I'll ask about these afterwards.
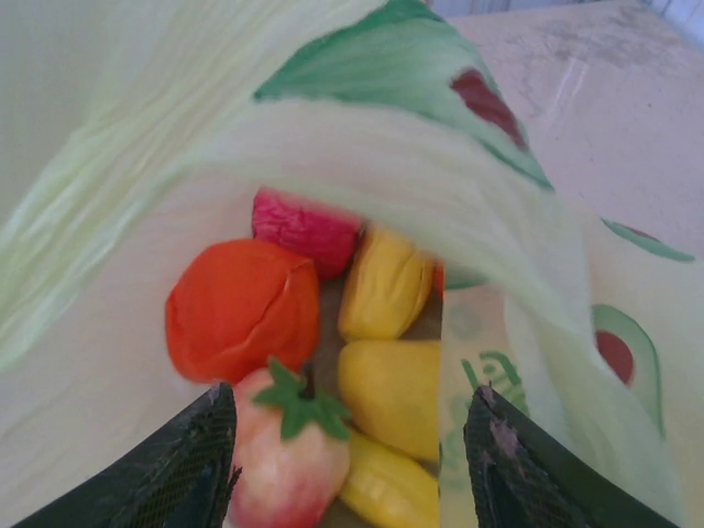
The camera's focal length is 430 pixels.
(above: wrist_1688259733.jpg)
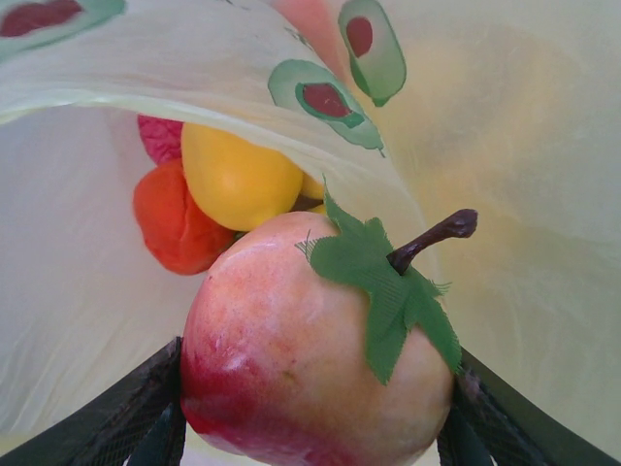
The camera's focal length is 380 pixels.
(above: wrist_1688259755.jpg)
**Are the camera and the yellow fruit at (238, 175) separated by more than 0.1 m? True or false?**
True

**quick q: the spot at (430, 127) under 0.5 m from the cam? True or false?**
True

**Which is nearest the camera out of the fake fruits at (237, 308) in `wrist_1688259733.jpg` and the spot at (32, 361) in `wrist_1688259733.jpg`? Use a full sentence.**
Comparing how far the fake fruits at (237, 308) in `wrist_1688259733.jpg` and the spot at (32, 361) in `wrist_1688259733.jpg` are from the camera, the nearer is the fake fruits at (237, 308) in `wrist_1688259733.jpg`.

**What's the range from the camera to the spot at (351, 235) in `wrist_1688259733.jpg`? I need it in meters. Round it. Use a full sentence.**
From where the picture was taken, the spot at (351, 235) in `wrist_1688259733.jpg` is about 0.23 m away.

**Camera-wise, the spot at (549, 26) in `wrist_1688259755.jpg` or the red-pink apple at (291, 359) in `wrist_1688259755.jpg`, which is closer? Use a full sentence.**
The spot at (549, 26) in `wrist_1688259755.jpg` and the red-pink apple at (291, 359) in `wrist_1688259755.jpg` differ in depth, and the closer of them is the red-pink apple at (291, 359) in `wrist_1688259755.jpg`.

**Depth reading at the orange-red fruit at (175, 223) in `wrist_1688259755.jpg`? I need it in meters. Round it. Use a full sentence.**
The camera is separated from the orange-red fruit at (175, 223) in `wrist_1688259755.jpg` by 0.23 m.

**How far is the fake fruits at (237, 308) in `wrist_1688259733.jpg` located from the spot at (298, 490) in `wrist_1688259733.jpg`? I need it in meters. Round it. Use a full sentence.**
The distance of the fake fruits at (237, 308) in `wrist_1688259733.jpg` from the spot at (298, 490) in `wrist_1688259733.jpg` is about 0.08 m.

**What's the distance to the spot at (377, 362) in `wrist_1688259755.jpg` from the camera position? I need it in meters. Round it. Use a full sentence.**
The distance from the camera to the spot at (377, 362) in `wrist_1688259755.jpg` is 0.07 m.

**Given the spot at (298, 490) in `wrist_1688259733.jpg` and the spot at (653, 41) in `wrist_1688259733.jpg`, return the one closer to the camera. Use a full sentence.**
Of the spot at (298, 490) in `wrist_1688259733.jpg` and the spot at (653, 41) in `wrist_1688259733.jpg`, the one in front from the camera's view is the spot at (298, 490) in `wrist_1688259733.jpg`.

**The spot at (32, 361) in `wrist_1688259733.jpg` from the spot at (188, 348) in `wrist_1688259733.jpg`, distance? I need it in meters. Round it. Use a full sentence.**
The actual distance between the spot at (32, 361) in `wrist_1688259733.jpg` and the spot at (188, 348) in `wrist_1688259733.jpg` is close to 0.12 m.

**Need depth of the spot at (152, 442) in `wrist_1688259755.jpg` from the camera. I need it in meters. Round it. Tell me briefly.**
The spot at (152, 442) in `wrist_1688259755.jpg` sits 0.08 m from the camera.

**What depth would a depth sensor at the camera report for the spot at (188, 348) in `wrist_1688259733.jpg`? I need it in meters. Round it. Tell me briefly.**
The spot at (188, 348) in `wrist_1688259733.jpg` sits 0.19 m from the camera.

